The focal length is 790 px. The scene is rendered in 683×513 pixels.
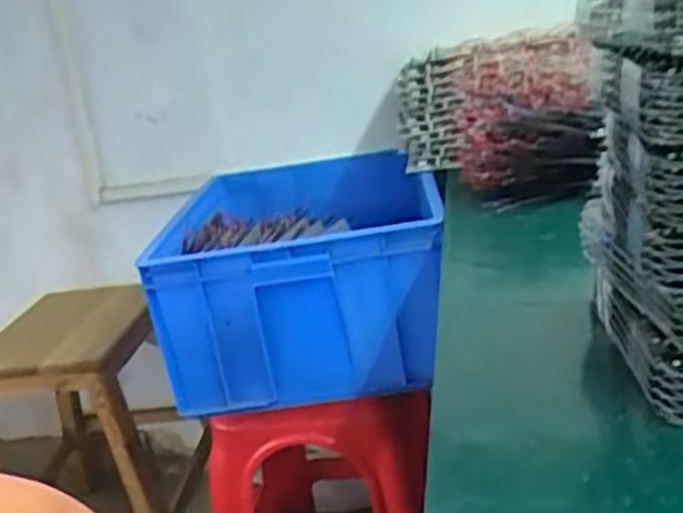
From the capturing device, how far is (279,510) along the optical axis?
5.184ft

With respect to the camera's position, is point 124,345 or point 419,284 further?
point 124,345

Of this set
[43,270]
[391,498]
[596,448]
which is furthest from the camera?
[43,270]

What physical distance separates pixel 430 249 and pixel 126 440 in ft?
2.12

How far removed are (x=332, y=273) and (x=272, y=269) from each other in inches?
3.00

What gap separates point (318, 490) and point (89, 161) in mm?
787

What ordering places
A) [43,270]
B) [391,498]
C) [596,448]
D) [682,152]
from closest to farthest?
[682,152]
[596,448]
[391,498]
[43,270]

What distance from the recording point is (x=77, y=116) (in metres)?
1.50

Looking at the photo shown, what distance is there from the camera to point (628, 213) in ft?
1.73

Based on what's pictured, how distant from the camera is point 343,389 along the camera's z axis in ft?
3.53

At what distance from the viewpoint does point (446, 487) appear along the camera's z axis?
1.487ft

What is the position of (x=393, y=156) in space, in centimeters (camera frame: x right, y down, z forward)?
(8.7, -16.6, 130.7)

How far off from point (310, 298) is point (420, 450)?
267 millimetres

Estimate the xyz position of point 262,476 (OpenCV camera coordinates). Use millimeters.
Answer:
(-159, 446, 1605)

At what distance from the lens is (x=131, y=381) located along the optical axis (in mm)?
1659

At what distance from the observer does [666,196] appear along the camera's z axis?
463 millimetres

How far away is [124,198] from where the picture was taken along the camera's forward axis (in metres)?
1.55

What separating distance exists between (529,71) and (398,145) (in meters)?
0.26

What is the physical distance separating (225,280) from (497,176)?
1.234 ft

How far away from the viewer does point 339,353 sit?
105.7 cm

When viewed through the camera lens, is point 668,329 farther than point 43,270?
No

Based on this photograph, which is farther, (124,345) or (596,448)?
(124,345)

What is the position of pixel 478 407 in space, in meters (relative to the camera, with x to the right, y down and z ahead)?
(0.096, 0.106, 0.549)
